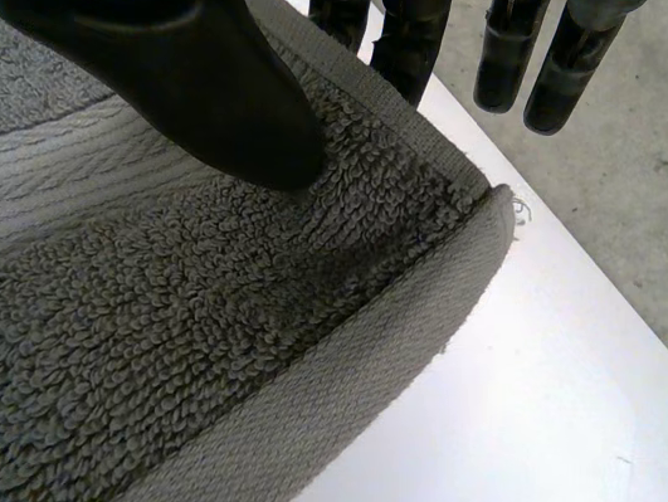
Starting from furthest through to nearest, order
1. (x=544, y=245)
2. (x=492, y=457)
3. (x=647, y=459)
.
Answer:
(x=544, y=245), (x=647, y=459), (x=492, y=457)

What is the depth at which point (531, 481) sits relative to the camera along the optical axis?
0.243m

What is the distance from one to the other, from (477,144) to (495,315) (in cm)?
23.7

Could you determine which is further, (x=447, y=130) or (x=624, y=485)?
(x=447, y=130)

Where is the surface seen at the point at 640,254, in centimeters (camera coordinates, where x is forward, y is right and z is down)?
(47.4, 30.2, 0.4)

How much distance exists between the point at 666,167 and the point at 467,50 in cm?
22.5

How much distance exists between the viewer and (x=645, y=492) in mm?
297

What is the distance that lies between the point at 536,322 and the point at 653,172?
0.227 m

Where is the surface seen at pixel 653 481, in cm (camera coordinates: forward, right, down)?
(31.2, 20.5, 14.8)

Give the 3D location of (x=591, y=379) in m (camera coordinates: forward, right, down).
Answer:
(0.339, 0.179, 0.089)

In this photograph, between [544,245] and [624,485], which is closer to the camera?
[624,485]

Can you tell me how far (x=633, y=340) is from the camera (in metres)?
0.436

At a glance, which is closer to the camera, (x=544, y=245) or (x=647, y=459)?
(x=647, y=459)

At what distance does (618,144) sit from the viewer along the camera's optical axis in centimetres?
45.9

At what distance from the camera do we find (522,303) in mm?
351

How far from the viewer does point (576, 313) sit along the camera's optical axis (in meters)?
0.395

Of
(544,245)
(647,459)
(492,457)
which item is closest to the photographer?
(492,457)

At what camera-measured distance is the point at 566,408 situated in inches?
11.72

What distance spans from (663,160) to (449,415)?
35.9 cm

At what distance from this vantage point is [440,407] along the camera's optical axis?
0.243 meters

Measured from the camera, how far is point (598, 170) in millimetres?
475

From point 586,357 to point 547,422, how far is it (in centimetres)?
10.1

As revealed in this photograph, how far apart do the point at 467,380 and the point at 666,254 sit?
1.067 ft
